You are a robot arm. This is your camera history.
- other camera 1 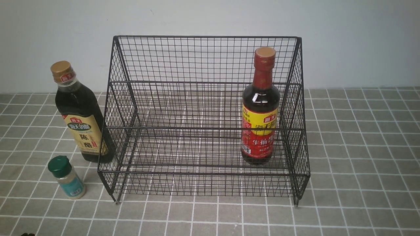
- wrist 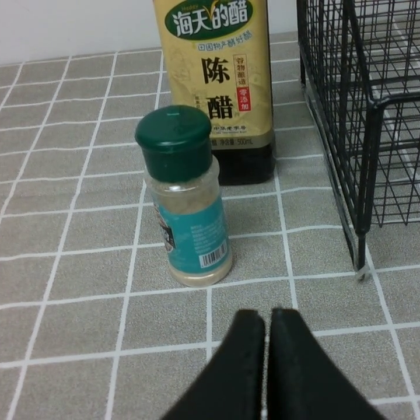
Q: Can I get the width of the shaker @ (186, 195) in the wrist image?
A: 1.3 inches
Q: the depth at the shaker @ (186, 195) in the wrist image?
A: 10.0 inches
